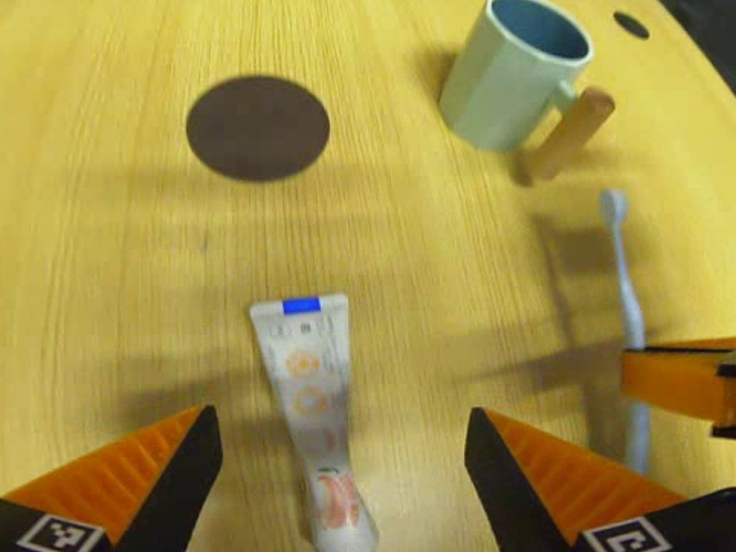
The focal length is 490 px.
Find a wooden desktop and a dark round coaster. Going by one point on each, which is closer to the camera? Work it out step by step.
Wooden desktop: at (9, 263), depth ≈ 23.0 cm
Dark round coaster: at (257, 126), depth ≈ 31.2 cm
Comparison: 23.0 < 31.2
Closer: wooden desktop
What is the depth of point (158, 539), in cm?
8.1
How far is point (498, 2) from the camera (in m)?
0.28
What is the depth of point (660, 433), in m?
0.25
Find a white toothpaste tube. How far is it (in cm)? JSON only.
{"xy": [315, 428], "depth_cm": 21.0}
